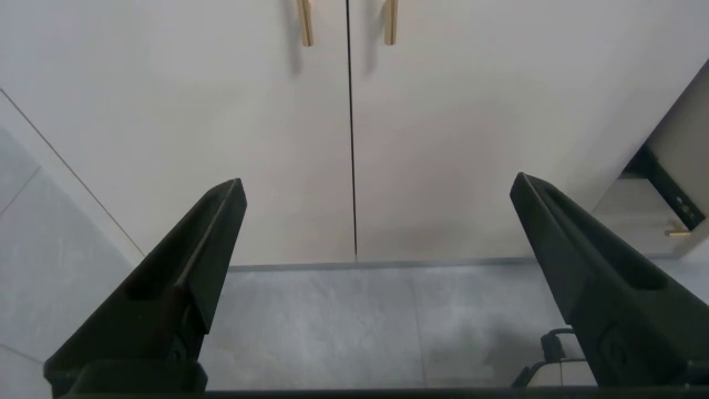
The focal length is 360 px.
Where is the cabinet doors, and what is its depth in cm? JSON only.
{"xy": [444, 132], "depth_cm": 45.5}
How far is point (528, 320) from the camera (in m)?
0.710
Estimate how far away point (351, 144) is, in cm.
46.3
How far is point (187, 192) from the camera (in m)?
0.515
